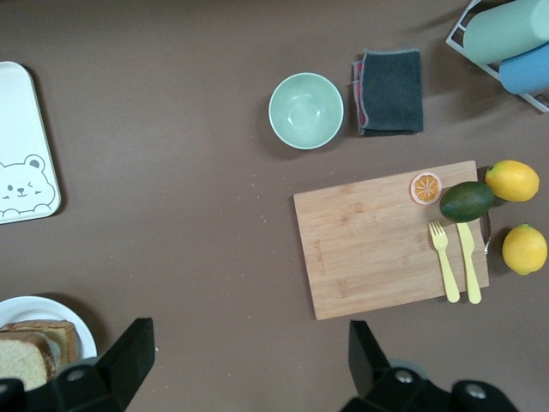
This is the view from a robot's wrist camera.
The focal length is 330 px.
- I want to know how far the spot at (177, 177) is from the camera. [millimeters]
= 599
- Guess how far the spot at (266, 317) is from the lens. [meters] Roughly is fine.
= 0.63
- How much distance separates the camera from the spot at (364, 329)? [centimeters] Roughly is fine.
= 14
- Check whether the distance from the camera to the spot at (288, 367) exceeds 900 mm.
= No
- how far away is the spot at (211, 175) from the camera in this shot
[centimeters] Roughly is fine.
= 60
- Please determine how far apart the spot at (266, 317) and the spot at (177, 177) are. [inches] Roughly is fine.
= 12
